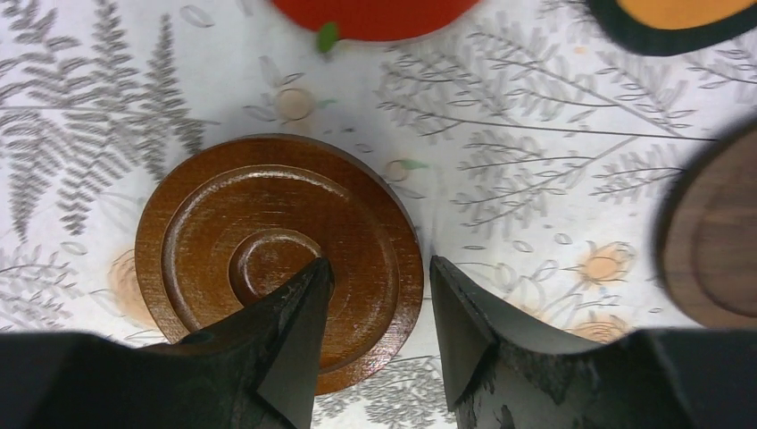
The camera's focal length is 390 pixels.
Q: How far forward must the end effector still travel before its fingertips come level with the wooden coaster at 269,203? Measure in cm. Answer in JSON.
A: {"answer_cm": 1.0}
